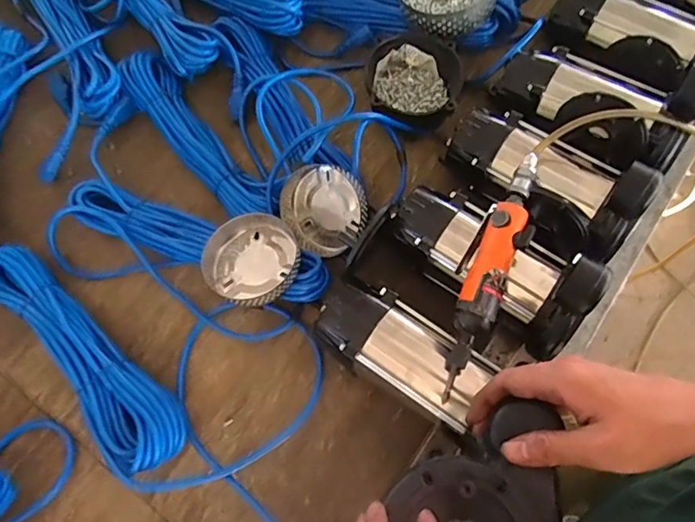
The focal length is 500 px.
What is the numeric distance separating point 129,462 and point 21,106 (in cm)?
57.0

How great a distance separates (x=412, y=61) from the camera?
0.697 metres

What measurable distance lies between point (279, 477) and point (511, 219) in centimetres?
38.2

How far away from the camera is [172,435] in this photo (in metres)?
0.574

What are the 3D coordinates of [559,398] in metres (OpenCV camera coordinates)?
(0.142, 0.092, 0.324)

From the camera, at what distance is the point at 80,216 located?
0.668 meters

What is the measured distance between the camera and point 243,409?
23.86 inches

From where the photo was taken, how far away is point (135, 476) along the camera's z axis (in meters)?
0.556

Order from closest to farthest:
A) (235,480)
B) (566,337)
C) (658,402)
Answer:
1. (658,402)
2. (566,337)
3. (235,480)

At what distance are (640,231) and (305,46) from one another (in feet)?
1.784

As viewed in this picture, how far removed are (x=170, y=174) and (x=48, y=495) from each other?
41.5cm

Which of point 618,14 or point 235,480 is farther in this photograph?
point 618,14

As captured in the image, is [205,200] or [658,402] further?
[205,200]

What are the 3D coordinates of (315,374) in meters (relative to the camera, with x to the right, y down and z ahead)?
(-0.037, 0.135, 0.606)

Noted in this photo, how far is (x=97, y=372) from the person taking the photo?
1.972 ft

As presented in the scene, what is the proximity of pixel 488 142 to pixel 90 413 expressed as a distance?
0.552 meters

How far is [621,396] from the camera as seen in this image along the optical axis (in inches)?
11.94

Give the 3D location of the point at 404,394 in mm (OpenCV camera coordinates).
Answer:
(59, 136, 511)

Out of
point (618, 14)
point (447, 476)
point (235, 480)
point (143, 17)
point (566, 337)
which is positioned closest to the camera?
point (447, 476)

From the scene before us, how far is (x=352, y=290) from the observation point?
55.5 centimetres

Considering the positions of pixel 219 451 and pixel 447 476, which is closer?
pixel 447 476

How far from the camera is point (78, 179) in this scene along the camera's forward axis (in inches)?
29.45

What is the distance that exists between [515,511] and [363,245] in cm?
31.5
